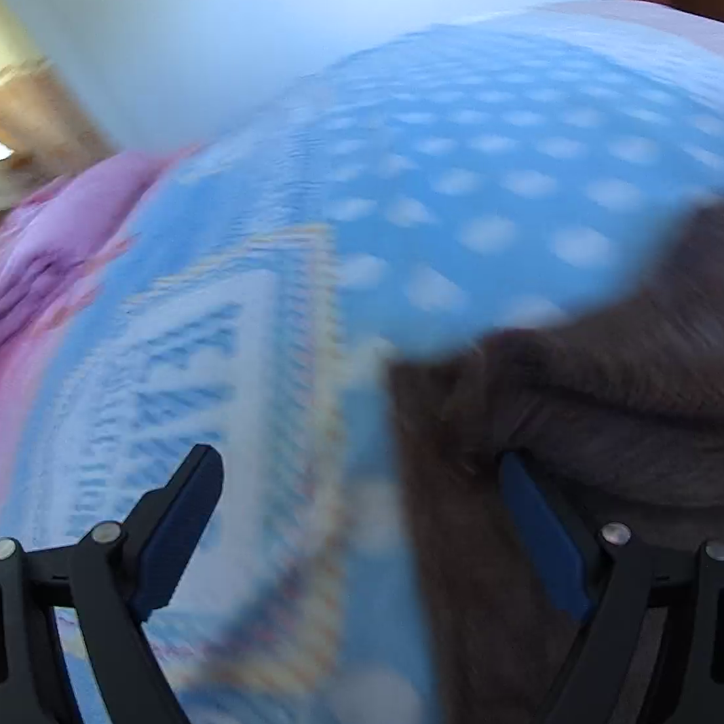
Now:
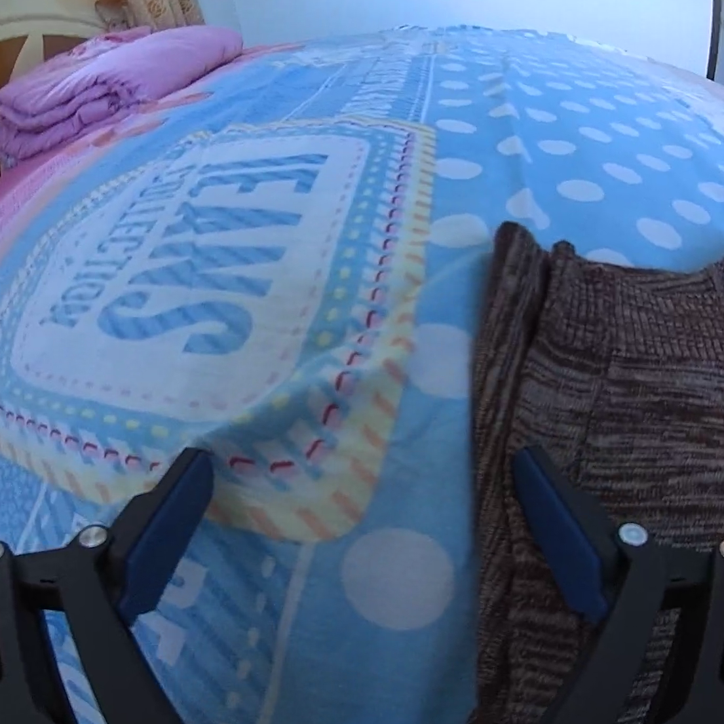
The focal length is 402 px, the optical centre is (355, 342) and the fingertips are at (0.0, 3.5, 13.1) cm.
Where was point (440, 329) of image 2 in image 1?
[369, 489]
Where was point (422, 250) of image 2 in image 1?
[341, 399]
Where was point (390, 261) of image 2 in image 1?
[315, 421]
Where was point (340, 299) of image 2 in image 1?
[282, 476]
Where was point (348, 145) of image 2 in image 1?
[256, 283]
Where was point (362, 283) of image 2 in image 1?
[296, 453]
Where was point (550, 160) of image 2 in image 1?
[450, 206]
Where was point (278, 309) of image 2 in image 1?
[237, 499]
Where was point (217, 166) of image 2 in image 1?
[155, 341]
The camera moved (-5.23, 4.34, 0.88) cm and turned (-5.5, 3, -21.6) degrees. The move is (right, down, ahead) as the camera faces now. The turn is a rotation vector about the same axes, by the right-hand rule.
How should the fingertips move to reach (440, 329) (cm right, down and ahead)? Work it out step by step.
Same point in image 1: (369, 489)
Lens distortion: small
Without the rotation = (369, 489) rotated by (5.5, -3, 21.6) degrees = (302, 439)
Shift in x = 302 - 440 = -138 px
Pixels from centre = 302 - 355 = -53 px
Depth = (focal length * move right - pixels from centre * move ahead) / shift = (402 * (-5.23) - (-53) * 0.88) / (-138) = (-2102.46 - (-46.64)) / (-138) = -2055.82 / (-138) = 14.9 cm
Right of the camera = (x - centre x) * depth / focal length = (440 - 355) * 14.9 / 402 = 3.2 cm
Down from the camera = (y - centre y) * depth / focal length = (329 - 342) * 14.9 / 402 = -0.5 cm
From the fingertips = (right, down, depth) - fingertips = (3.2, -0.5, 14.9) - (0.0, 3.5, 13.1) = (3.2, -4.0, 1.8) cm
Would closing now pinch that exact spot? no
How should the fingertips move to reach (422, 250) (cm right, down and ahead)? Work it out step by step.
Same point in image 1: (341, 399)
Lens distortion: small
Without the rotation = (341, 399) rotated by (5.5, -3, 21.6) degrees = (308, 348)
Shift in x = 308 - 422 = -114 px
Pixels from centre = 308 - 355 = -47 px
Depth = (focal length * move right - pixels from centre * move ahead) / shift = (402 * (-5.23) - (-47) * 0.88) / (-114) = (-2102.46 - (-41.36)) / (-114) = -2061.1 / (-114) = 18.1 cm
Right of the camera: about 3.1 cm
Down from the camera: about -4.3 cm
From the fingertips = (right, down, depth) - fingertips = (3.1, -4.3, 18.1) - (0.0, 3.5, 13.1) = (3.1, -7.8, 5.0) cm
Would closing now pinch that exact spot? no
